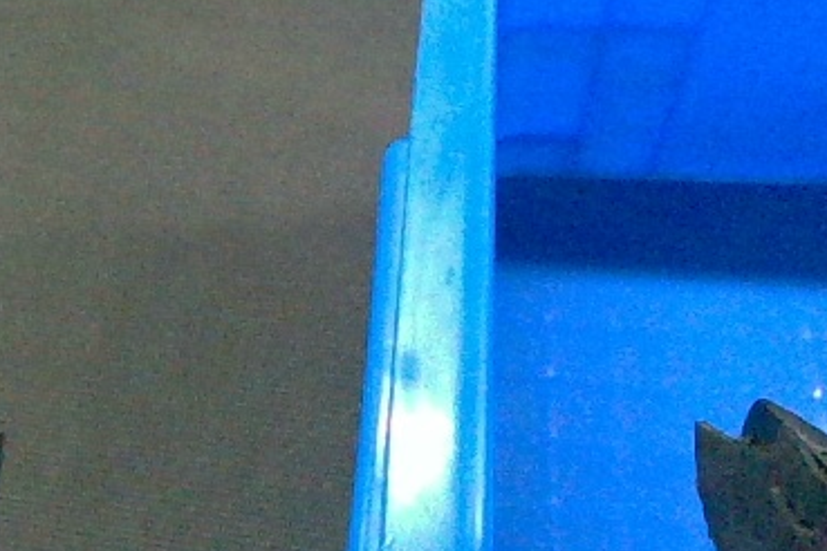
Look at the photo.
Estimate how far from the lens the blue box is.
34.9 cm
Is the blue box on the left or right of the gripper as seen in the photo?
Right
